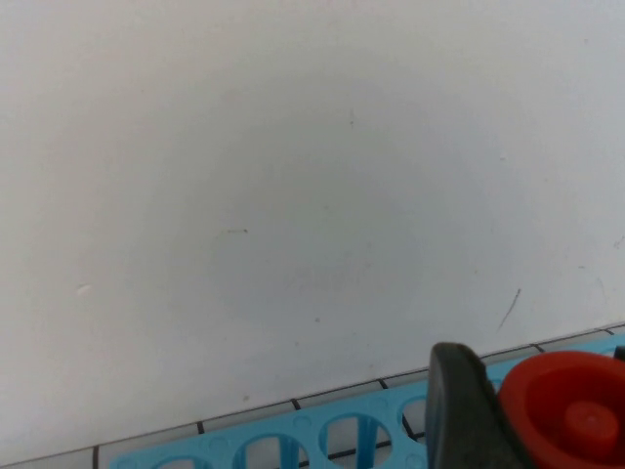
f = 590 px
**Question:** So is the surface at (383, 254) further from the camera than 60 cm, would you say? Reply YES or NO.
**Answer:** NO

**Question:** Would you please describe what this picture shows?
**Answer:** A mostly plain, lightly scuffed white surface fills the view, with a light blue item with rounded openings along the bottom and a rounded red object beside a dark grey part at the lower right.

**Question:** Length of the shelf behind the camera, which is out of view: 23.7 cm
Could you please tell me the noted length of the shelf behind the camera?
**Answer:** 23.7 cm

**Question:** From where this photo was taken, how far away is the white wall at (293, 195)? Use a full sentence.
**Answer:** Looking through the camera, the white wall at (293, 195) is about 27.8 cm away.

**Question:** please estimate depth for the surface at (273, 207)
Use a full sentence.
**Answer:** The surface at (273, 207) lies at roughly 27.8 cm from the camera.

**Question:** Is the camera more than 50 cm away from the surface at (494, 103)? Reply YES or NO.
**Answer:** NO

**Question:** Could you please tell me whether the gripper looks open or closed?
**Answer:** It's hard to tell from this view

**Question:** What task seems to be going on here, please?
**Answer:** Possibly handling the red object

